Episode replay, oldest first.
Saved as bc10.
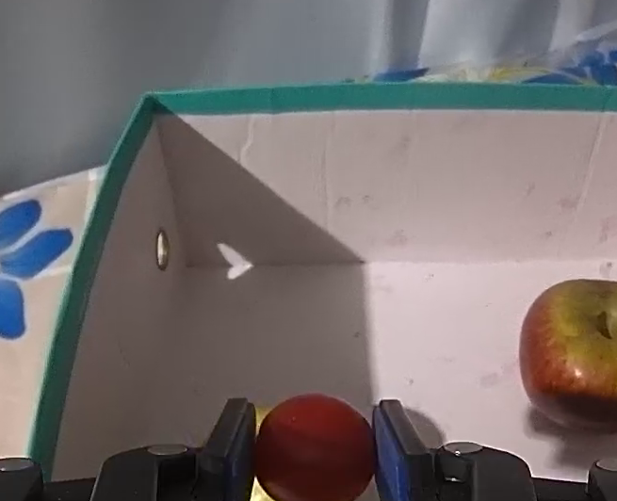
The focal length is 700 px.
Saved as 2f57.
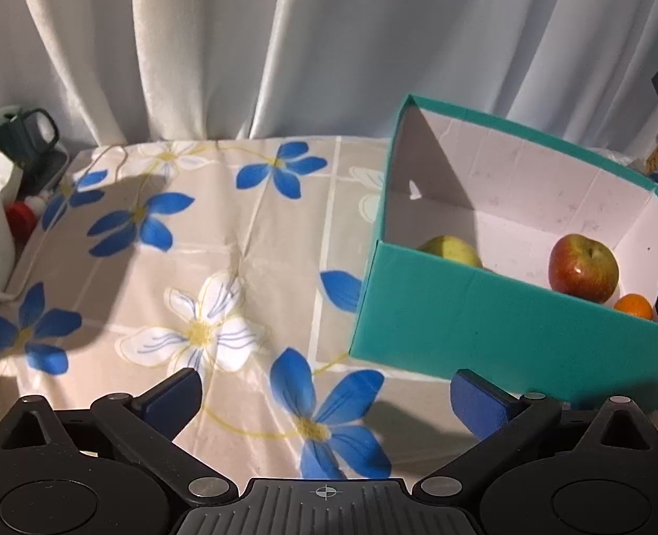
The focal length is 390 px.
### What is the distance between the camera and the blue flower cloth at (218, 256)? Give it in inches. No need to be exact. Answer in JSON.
{"value_in": 12}

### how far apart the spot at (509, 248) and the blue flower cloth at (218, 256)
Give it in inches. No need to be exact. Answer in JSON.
{"value_in": 11}

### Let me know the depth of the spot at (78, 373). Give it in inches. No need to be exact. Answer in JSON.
{"value_in": 9}

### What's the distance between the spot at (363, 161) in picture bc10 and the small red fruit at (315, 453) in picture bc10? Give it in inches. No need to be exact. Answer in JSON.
{"value_in": 8}

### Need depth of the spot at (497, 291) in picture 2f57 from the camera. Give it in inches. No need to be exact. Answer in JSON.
{"value_in": 7}

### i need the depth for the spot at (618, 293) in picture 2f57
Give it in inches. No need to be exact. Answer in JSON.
{"value_in": 13}

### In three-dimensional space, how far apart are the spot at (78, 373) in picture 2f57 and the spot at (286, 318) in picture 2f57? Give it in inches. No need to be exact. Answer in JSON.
{"value_in": 6}

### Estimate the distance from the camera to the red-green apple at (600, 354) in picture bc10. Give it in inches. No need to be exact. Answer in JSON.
{"value_in": 10}

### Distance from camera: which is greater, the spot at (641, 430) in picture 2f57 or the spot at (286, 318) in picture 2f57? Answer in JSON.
{"value": "spot at (286, 318) in picture 2f57"}

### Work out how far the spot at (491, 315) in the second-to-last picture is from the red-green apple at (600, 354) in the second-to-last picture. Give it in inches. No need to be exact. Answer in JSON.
{"value_in": 3}

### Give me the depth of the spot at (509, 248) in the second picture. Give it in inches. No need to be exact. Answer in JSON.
{"value_in": 14}

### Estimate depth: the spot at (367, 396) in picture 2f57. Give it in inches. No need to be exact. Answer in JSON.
{"value_in": 10}

